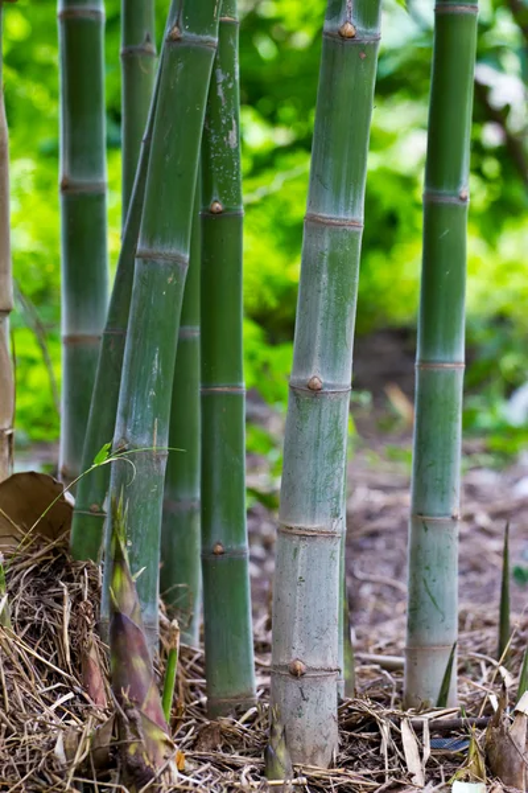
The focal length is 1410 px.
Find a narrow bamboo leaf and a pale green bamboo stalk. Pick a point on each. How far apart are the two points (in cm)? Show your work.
Narrow bamboo leaf: at (504, 602), depth ~ 211.9 cm
Pale green bamboo stalk: at (184, 467), depth ~ 222.2 cm
Gap in the image plane ~ 52.8 cm
Depth gap = 222.2 - 211.9 = 10.3 cm
Straight-line distance = sqrt(gap in the image plane**2 + depth gap**2) = sqrt(52.8**2 + 10.3**2) = 53.8 cm
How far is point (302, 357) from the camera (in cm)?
183.7
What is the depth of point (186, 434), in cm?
220.3
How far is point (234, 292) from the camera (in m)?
1.99
